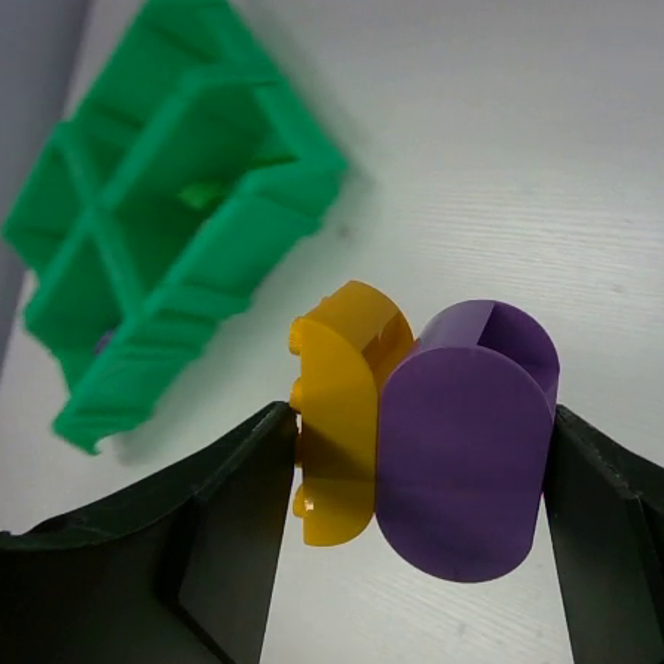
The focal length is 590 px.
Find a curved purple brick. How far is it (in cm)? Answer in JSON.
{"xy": [468, 403], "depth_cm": 12.6}
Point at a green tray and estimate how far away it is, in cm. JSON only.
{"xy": [190, 168], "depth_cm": 47.0}
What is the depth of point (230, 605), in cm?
9.8
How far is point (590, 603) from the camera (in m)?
0.103
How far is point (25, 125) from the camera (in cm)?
69.7
